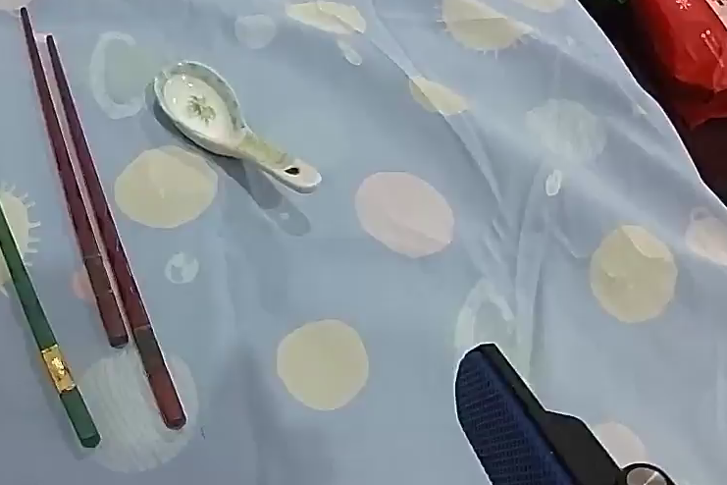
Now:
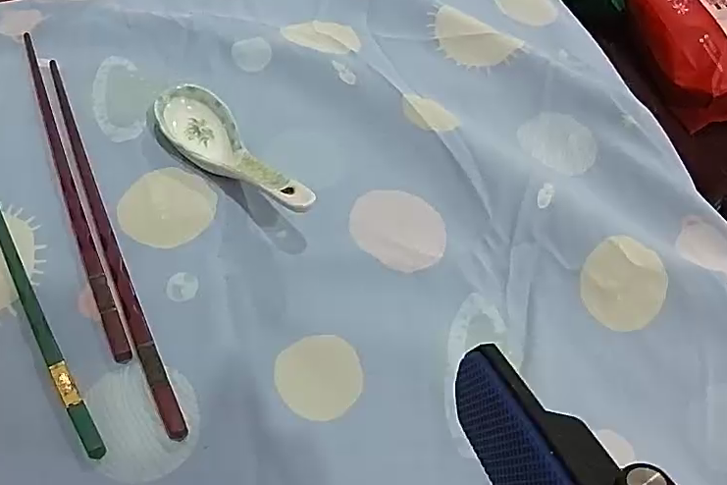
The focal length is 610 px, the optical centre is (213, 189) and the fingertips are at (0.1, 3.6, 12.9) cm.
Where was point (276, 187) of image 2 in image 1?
[279, 166]
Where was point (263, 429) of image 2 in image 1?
[264, 417]
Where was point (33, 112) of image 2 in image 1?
[29, 87]
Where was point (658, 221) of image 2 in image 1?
[667, 212]
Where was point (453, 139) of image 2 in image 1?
[461, 123]
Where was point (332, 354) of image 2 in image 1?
[336, 340]
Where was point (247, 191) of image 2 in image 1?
[249, 171]
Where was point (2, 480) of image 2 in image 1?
out of view
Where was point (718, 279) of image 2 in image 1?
[726, 273]
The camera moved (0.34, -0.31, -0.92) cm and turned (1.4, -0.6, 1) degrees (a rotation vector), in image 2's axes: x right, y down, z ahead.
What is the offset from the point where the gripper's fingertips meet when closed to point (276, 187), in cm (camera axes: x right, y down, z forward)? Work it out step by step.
Match in image 1: (279, 166)
Lens distortion: small
With the camera's turn undone = (279, 166) rotated by (-1.4, 0.6, -1) degrees = (285, 180)
Disparity in x = 285 - 276 = 9 px, too small to triangulate
Depth ≈ 26.0 cm
Right of the camera = (x - centre x) × depth / focal length = (276 - 213) × 26.0 / 610 = 2.7 cm
Down from the camera = (y - centre y) × depth / focal length = (187 - 189) × 26.0 / 610 = -0.1 cm
Offset = (right, down, depth) - fingertips = (2.7, -0.1, 26.0) - (0.1, 3.6, 12.9) = (2.6, -3.7, 13.1) cm
If I closed now, would that point be between the fingertips? no
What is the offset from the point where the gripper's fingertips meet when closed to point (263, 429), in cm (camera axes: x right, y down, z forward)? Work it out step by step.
Match in image 1: (264, 417)
Lens distortion: small
With the camera's turn undone = (264, 417) rotated by (-1.4, 0.6, -1) degrees = (275, 433)
Disparity in x = 275 - 263 = 12 px
Pixels from centre = 275 - 213 = 62 px
Depth = (focal length × move right - pixels from centre × move ahead) / disparity = (610 × 0.34 - 62 × (-0.92)) / 12 = (207.4 - (-57.04)) / 12 = 264.44 / 12 = 22.0 cm
Right of the camera ≈ 1.9 cm
Down from the camera ≈ 9.2 cm
Offset = (right, down, depth) - fingertips = (1.9, 9.2, 22.0) - (0.1, 3.6, 12.9) = (1.8, 5.6, 9.1) cm
If I closed now, would that point be between the fingertips? no
